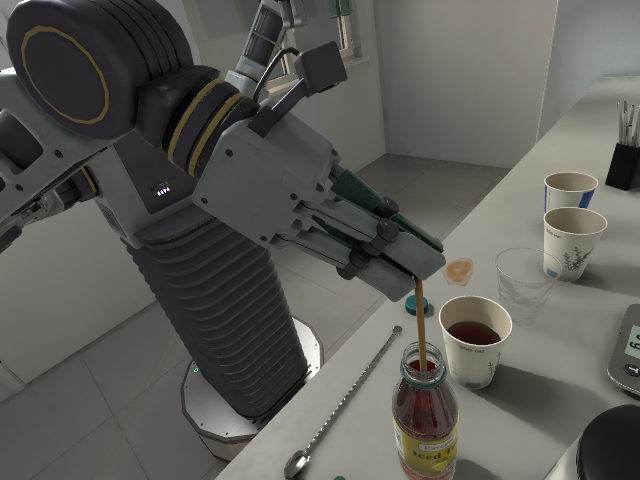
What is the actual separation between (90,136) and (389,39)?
3422mm

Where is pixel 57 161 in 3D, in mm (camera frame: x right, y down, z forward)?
(-174, -52, 228)

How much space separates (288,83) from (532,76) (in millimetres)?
1777

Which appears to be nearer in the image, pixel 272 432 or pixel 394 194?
pixel 272 432

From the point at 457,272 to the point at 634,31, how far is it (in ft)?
5.030

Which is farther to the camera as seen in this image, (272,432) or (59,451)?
(59,451)

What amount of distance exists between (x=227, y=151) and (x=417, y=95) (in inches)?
132.45

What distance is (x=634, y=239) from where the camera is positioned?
0.671 metres

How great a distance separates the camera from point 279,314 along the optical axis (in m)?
1.115

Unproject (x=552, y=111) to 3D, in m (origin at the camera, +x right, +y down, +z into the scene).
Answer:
(1.167, -0.645, 1.734)

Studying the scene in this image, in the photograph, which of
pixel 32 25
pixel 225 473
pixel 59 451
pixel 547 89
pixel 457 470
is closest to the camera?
pixel 32 25

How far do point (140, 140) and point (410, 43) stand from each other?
9.426ft

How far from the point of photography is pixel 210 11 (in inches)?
147.05

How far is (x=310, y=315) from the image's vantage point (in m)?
1.938

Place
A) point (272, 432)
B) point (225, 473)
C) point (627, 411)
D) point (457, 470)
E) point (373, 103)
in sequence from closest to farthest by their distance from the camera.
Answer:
point (627, 411)
point (457, 470)
point (225, 473)
point (272, 432)
point (373, 103)

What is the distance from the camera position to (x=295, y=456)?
45.3 cm

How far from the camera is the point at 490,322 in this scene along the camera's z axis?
0.483 m

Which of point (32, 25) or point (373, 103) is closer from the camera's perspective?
point (32, 25)

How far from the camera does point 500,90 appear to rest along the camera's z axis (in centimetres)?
267.0

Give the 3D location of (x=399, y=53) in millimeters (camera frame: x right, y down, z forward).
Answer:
(706, -1657, 3069)

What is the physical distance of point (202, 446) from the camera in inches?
56.39

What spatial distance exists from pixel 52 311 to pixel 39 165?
2146mm

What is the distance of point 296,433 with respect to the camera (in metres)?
0.482
